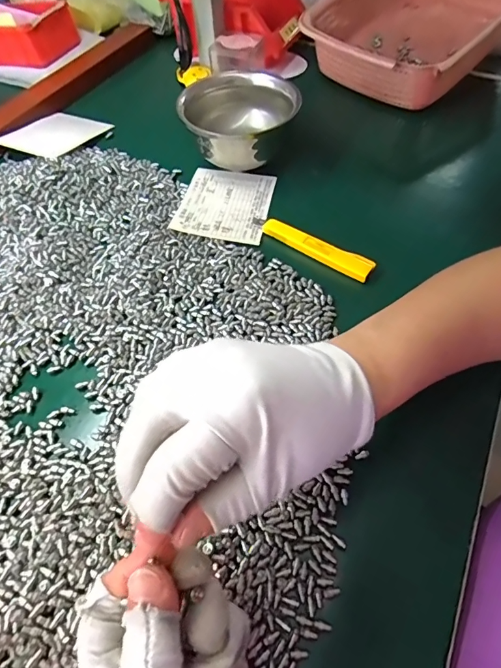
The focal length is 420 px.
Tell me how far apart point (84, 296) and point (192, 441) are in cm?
24.8

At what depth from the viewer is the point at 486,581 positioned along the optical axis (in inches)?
9.72

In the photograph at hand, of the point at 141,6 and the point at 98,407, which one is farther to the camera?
the point at 141,6

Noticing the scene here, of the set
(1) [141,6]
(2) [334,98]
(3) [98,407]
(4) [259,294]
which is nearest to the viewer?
(3) [98,407]

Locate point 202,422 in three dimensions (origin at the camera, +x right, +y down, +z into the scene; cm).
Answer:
(-1.9, 3.5, 17.1)

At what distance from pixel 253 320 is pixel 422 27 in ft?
2.128

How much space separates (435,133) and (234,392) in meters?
0.517

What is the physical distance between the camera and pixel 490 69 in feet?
1.865

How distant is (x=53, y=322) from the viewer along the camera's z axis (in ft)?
1.173

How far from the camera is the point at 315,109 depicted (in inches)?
23.58

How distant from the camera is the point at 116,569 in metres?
0.199

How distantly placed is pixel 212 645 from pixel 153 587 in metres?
0.033

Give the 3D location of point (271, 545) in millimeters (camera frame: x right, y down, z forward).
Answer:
(13, 127, 258)

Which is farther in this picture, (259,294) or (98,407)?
(259,294)

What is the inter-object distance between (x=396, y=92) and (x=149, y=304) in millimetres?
400

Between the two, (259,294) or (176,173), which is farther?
(176,173)

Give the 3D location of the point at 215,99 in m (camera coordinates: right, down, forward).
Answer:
(-0.037, -0.251, 0.446)

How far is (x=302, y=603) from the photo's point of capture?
0.800 ft

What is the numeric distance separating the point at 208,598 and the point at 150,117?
0.735 meters

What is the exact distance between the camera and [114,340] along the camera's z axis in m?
0.348

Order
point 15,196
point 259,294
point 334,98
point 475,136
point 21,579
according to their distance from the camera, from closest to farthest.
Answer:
point 21,579
point 259,294
point 15,196
point 475,136
point 334,98

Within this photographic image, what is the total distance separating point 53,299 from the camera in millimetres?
369

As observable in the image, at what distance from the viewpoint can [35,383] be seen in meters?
0.334
